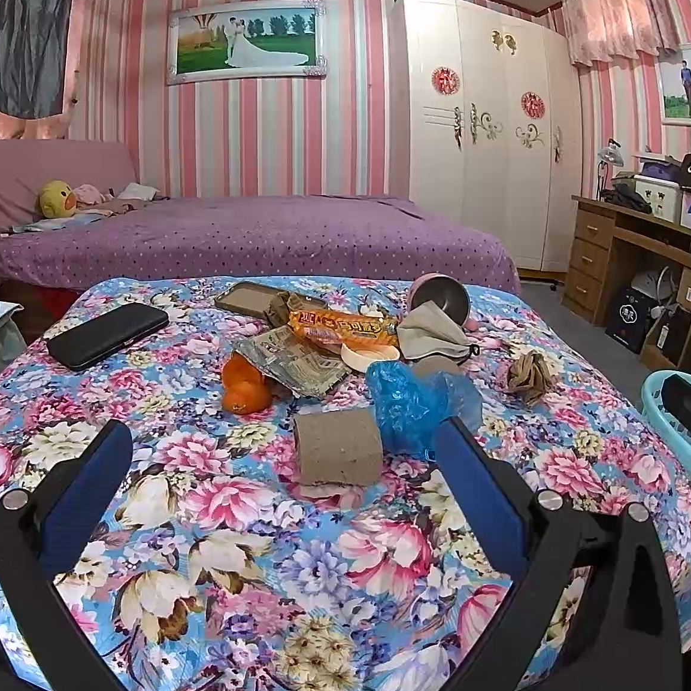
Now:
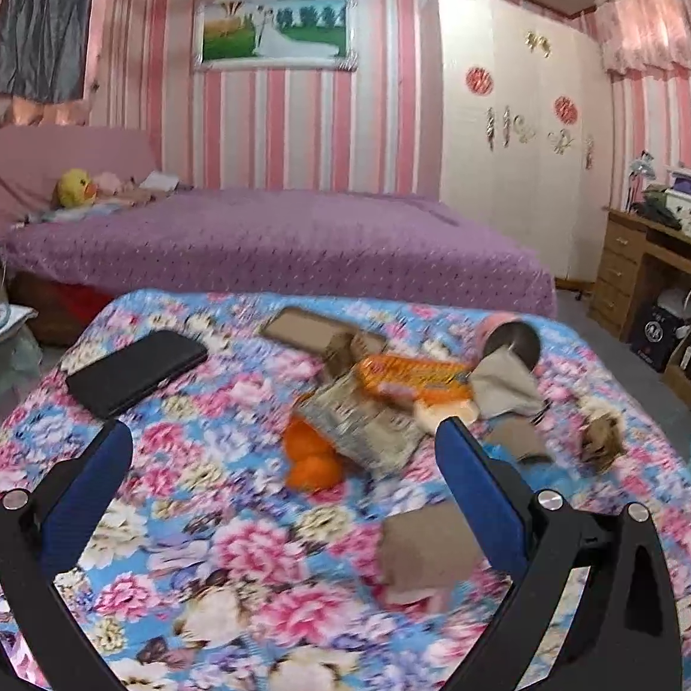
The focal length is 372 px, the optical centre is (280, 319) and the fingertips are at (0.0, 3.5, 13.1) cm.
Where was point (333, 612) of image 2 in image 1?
[248, 498]
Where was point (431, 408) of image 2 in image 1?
[358, 351]
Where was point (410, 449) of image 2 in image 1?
[332, 381]
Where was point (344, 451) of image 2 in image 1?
[269, 375]
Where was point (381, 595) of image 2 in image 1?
[294, 489]
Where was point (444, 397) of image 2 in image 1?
[370, 342]
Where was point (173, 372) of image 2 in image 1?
[138, 334]
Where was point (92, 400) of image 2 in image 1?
[68, 357]
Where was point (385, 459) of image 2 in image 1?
[306, 385]
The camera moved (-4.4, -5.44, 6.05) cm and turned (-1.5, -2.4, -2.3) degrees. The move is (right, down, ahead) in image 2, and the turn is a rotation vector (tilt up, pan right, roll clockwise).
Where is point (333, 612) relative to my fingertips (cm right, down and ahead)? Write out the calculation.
In image 1: (248, 498)
Lens distortion: too large to triangulate
Depth ~ 15.2 cm
Right of the camera ~ 2.8 cm
Down from the camera ~ 15.8 cm
From the fingertips = (right, down, depth) - fingertips = (2.8, 15.8, 15.2) - (0.0, 3.5, 13.1) = (2.8, 12.3, 2.1) cm
Between the fingers? no
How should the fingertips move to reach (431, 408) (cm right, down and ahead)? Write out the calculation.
In image 1: (358, 351)
Lens distortion: too large to triangulate
Depth ~ 31.1 cm
Right of the camera ~ 13.7 cm
Down from the camera ~ 8.0 cm
From the fingertips = (right, down, depth) - fingertips = (13.7, 8.0, 31.1) - (0.0, 3.5, 13.1) = (13.7, 4.5, 18.0) cm
Between the fingers? no
